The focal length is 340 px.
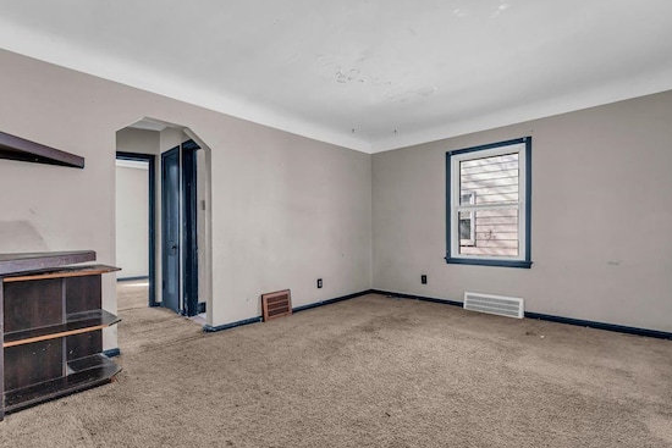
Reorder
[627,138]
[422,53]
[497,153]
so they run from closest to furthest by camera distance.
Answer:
[422,53], [627,138], [497,153]

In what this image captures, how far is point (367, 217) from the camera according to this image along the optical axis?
223 inches

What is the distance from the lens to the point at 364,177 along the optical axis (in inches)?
222

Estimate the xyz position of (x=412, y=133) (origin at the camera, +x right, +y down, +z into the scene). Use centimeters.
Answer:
(116, -136, 517)

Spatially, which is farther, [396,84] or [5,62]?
[396,84]

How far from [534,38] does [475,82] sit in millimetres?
804

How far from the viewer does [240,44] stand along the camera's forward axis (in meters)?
2.76

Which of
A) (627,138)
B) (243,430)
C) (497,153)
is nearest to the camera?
(243,430)

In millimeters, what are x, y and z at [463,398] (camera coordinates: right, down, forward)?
(812, 1113, 2091)

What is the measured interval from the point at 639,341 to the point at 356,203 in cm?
377

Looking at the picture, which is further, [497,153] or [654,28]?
[497,153]

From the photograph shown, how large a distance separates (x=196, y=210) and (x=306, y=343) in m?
2.32

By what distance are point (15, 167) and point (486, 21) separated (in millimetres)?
3536

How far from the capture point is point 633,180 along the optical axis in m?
3.37

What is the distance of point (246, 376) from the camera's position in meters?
2.47

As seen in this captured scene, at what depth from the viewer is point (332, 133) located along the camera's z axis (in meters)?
5.10

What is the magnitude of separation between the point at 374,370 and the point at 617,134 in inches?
136

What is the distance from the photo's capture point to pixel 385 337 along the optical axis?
11.0 feet

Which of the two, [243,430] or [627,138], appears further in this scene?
[627,138]

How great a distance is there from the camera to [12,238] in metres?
2.46

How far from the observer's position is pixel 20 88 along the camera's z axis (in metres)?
2.56

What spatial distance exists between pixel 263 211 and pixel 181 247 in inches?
50.0

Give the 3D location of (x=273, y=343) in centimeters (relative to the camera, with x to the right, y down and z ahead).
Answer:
(-60, 115, 320)
